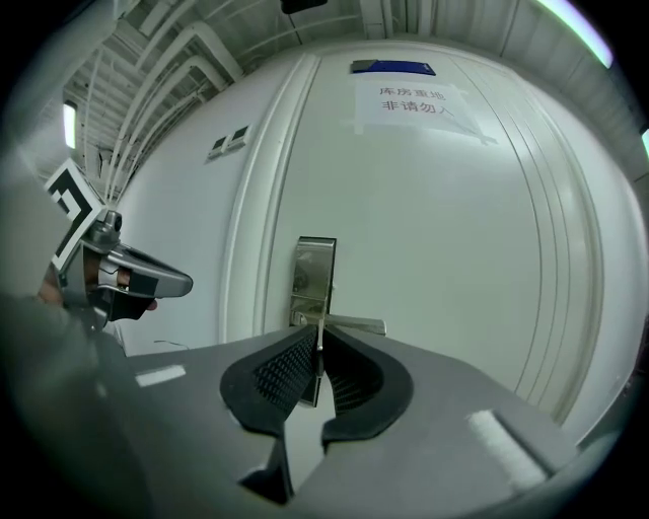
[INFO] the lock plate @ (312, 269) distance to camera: 0.253 meters
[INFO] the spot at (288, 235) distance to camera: 0.282 meters
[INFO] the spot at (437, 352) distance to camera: 0.187 meters
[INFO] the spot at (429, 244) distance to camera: 0.213 meters
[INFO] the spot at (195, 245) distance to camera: 0.375 meters
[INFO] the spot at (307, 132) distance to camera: 0.306 meters
